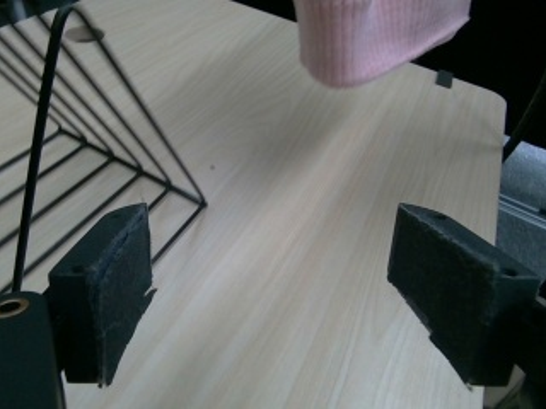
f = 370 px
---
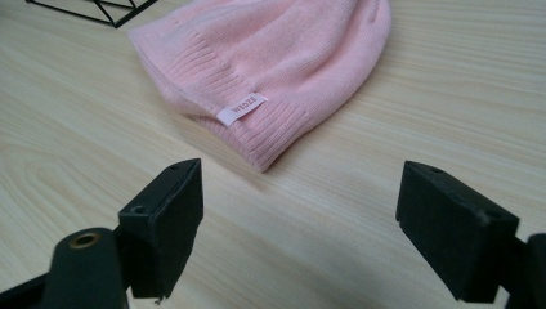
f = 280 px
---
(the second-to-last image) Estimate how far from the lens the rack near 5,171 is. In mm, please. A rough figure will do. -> Around 286 mm.
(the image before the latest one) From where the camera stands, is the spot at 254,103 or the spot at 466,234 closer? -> The nearer one is the spot at 466,234.
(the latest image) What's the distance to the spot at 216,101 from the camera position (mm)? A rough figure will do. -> Roughly 175 mm.
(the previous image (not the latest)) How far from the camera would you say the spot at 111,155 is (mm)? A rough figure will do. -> It's roughly 318 mm from the lens.
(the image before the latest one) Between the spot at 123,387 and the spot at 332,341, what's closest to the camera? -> The spot at 123,387 is closer to the camera.
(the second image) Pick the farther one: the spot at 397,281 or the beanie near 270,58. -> I'd go with the beanie near 270,58.
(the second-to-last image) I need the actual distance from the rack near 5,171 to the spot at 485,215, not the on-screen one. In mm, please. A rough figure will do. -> It comes to 423 mm.
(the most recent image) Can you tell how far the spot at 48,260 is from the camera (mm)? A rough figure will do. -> Approximately 153 mm.
